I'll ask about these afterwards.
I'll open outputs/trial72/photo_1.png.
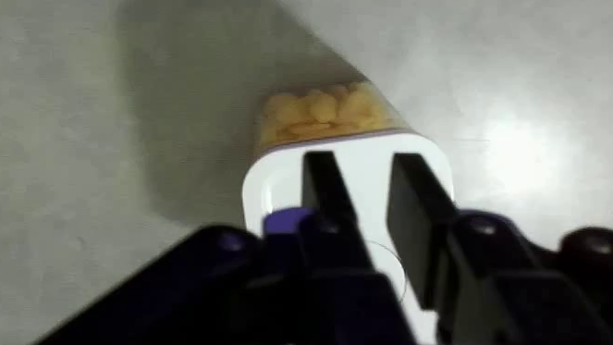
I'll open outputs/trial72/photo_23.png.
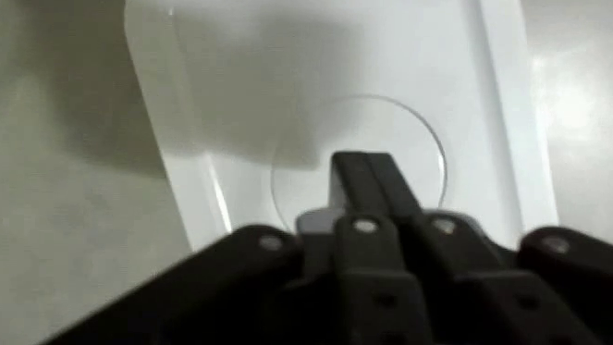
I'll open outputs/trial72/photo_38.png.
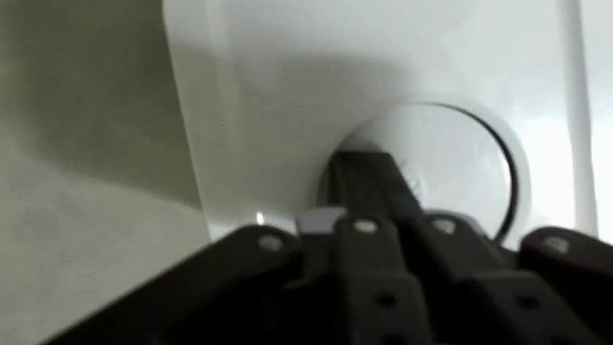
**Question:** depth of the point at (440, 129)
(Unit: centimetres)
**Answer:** about 17.3 cm

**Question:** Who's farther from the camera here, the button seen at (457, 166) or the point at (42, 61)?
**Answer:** the point at (42, 61)

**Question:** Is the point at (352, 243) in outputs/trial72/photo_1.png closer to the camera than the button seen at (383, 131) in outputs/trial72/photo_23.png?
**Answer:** yes

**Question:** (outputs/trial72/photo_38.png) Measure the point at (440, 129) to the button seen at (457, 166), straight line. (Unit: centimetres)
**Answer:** about 1.1 cm

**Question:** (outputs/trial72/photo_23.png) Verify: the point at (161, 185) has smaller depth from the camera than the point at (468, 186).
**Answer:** no

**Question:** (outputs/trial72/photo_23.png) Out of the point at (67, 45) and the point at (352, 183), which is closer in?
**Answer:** the point at (352, 183)

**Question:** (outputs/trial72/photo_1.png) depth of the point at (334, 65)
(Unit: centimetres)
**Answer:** about 48.9 cm

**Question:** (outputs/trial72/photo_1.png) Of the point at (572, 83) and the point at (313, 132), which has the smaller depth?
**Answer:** the point at (313, 132)

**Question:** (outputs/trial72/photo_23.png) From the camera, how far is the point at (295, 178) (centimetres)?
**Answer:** about 20.1 cm

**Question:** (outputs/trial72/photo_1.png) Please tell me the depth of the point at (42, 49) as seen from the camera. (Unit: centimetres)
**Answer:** about 47.2 cm

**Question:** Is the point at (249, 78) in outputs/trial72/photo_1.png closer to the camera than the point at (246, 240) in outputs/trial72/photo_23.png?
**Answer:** no

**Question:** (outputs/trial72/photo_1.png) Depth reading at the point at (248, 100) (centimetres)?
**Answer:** about 49.4 cm

